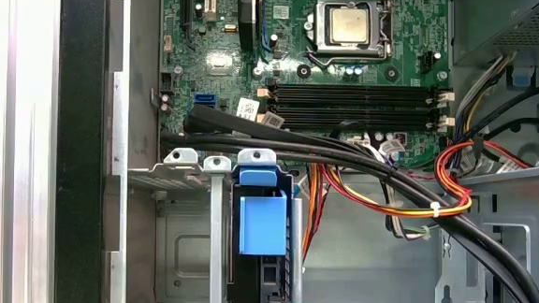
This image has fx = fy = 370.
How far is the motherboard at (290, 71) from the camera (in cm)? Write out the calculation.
Physical size ≈ 24.4 cm
Opposite edges: (162, 71), (448, 71)
Size in the image = 448 - 162 = 286 px
Distance from the camera = focal length × physical size / size in the image = 370 × 24.4 / 286 = 31.6 cm
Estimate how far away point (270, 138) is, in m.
0.239
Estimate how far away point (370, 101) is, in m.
0.305
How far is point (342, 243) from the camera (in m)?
0.325
